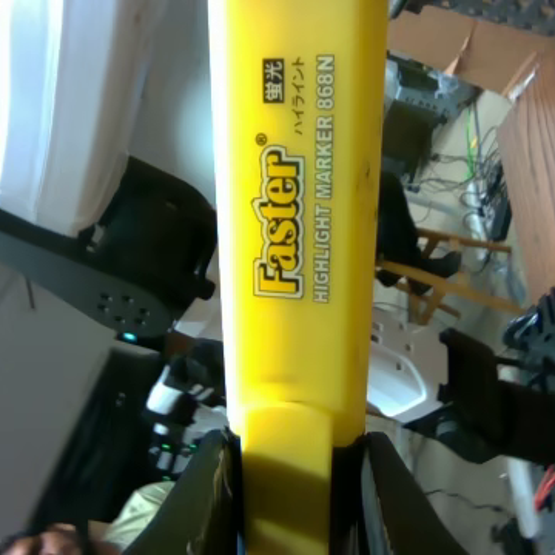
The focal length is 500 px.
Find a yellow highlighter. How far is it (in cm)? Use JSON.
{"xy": [298, 51], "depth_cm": 6.9}
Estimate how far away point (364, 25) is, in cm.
6.8
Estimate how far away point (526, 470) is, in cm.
44.6
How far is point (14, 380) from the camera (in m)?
3.876
